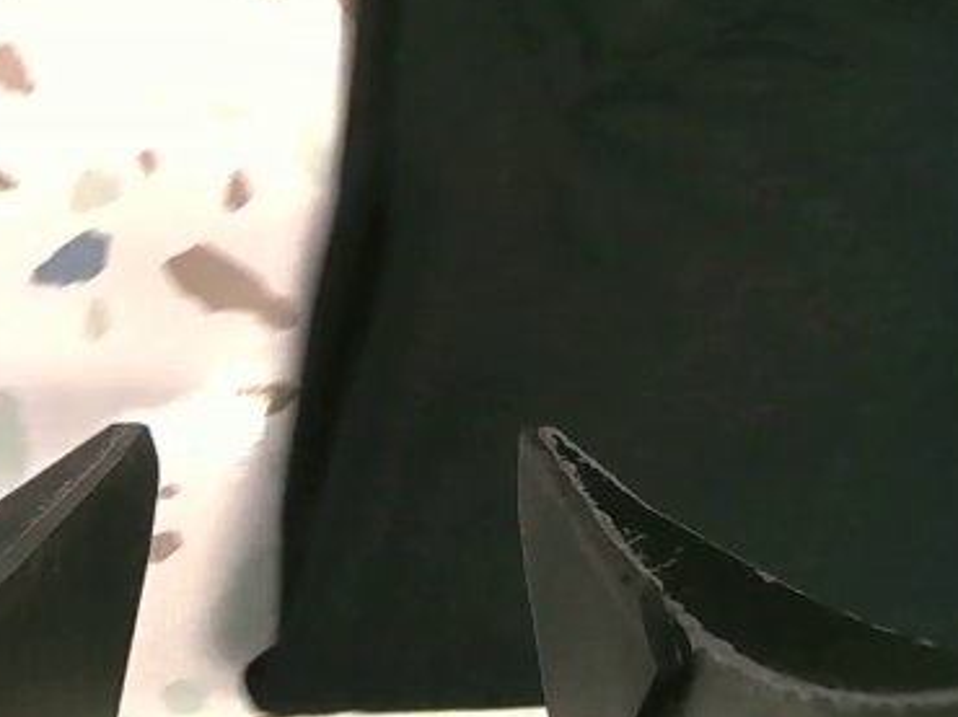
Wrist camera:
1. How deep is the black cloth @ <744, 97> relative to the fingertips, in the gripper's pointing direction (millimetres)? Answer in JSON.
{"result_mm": 123}
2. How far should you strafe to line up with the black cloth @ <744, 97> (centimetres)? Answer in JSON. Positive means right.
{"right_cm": 9.9}
